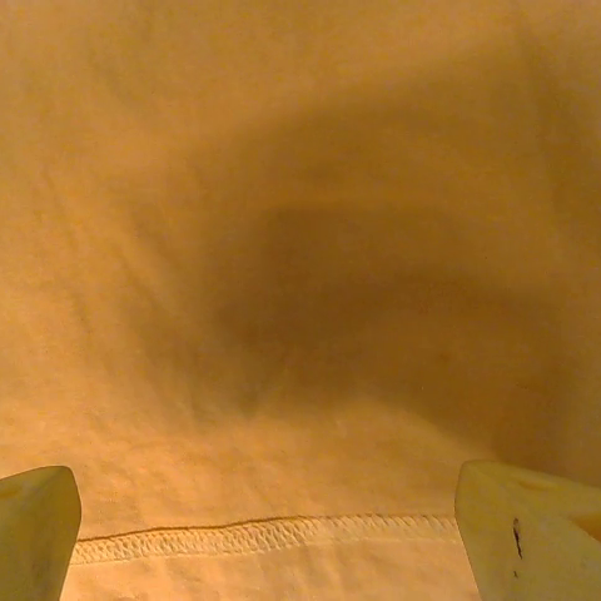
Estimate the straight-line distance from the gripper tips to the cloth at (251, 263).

roughly 65 mm

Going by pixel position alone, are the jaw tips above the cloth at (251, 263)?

no

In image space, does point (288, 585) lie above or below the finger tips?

below

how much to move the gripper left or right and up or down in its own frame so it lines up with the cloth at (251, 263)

left 4 mm and up 22 mm

